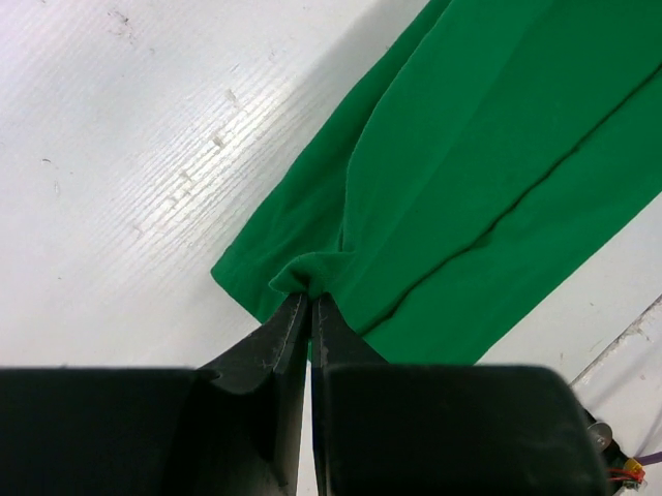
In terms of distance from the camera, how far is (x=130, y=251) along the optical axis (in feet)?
0.852

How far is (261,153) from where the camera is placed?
26.0 centimetres

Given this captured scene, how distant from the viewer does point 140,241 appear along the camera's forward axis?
259 mm

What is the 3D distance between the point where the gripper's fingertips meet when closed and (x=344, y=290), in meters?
0.133

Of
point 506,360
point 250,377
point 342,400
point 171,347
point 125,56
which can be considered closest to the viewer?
point 342,400

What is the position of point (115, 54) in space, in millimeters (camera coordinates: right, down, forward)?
(-126, -119, 237)

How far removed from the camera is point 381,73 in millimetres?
255

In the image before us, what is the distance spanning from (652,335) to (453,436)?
1.327 ft

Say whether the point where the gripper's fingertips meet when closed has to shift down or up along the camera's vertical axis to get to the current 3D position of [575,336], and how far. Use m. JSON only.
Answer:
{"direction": "down", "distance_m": 0.049}

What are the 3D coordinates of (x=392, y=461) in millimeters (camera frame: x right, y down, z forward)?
(5, 15, 30)

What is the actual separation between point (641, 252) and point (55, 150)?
16.80 inches

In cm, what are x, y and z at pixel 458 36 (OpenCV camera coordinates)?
(8.3, -13.8, 25.2)

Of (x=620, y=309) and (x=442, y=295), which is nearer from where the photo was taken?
(x=442, y=295)

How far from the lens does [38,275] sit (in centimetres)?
25.4

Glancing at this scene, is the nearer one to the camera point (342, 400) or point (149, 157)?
point (342, 400)

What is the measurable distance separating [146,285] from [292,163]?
0.125 m

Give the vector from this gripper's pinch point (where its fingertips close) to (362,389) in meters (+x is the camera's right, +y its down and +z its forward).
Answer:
(0.008, -0.006, -0.116)

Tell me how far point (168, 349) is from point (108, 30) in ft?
0.663

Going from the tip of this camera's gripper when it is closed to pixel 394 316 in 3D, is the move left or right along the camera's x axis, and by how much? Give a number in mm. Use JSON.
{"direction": "right", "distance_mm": 54}

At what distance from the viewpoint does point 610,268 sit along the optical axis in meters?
0.316

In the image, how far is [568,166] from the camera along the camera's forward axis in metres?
0.291

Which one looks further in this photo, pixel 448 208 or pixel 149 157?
pixel 448 208

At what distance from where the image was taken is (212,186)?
0.259 meters

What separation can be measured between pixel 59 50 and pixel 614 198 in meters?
0.386

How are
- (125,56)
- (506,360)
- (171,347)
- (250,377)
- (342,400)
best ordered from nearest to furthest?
(342,400) < (250,377) < (125,56) < (171,347) < (506,360)

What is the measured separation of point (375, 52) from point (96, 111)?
0.177 metres

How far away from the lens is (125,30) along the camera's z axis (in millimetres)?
236
